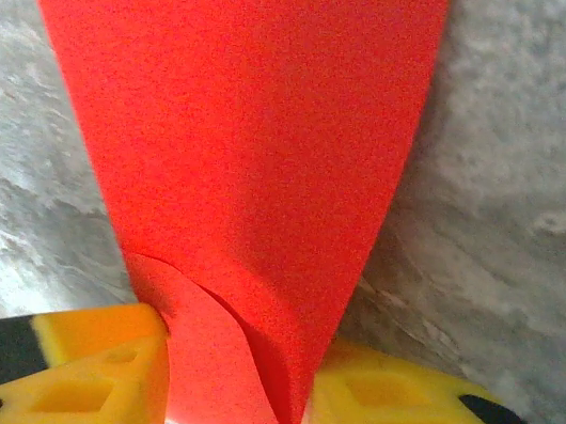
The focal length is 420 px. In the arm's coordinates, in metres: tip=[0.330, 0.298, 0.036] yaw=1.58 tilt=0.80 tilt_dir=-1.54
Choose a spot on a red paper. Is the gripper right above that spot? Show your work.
Red paper: at (246, 130)
Where the gripper would land: (264, 325)
Error right in the image ≈ -0.008 m
Error up in the image ≈ 0.047 m
Image right, in the arm's axes = (cos(yaw), sin(yaw)) = (cos(1.58), sin(1.58)) = (-0.009, 1.000)
Image up, in the arm's axes = (-sin(yaw), cos(yaw)) = (-1.000, -0.009)
Move = error right × image right + error up × image up = -0.008 × (-0.009, 1.000) + 0.047 × (-1.000, -0.009) = (-0.047, -0.008) m
Target = tip + move = (0.330, 0.298) + (-0.047, -0.008) = (0.283, 0.290) m
Distance to move = √((-0.047)² + (-0.008)²) = 0.048 m
Lined up (within 0.02 m)? 0.048 ≥ 0.02, so no
